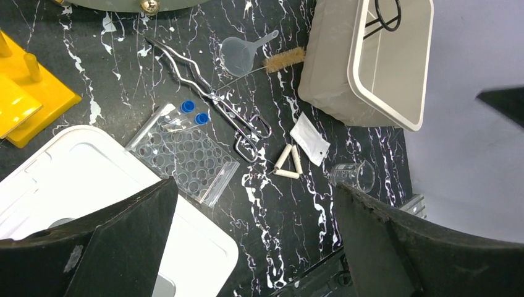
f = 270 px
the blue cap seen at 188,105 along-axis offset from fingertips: 0.147 metres
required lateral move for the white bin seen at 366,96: right
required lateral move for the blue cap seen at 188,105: left
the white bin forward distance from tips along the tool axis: 0.226 metres
